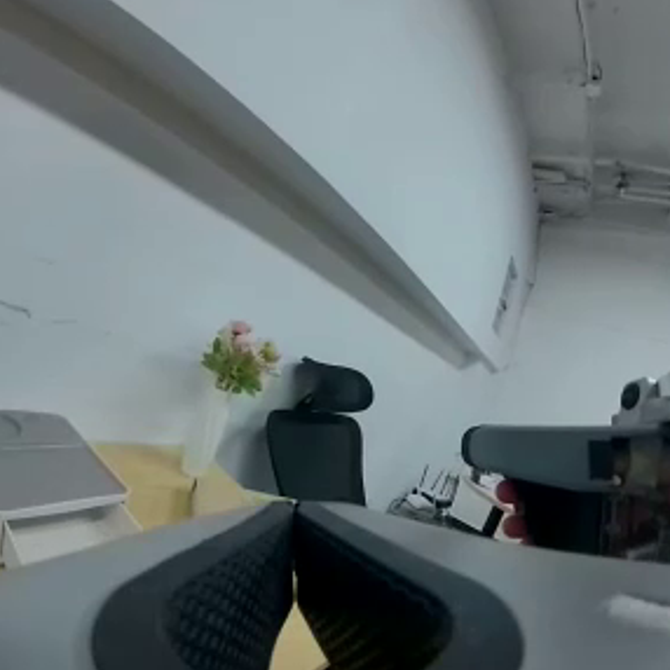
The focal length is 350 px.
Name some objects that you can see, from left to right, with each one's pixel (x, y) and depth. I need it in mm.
white flower vase: [200, 448]; 767 mm
pink flower bouquet: [240, 364]; 761 mm
black office chair: [315, 448]; 1106 mm

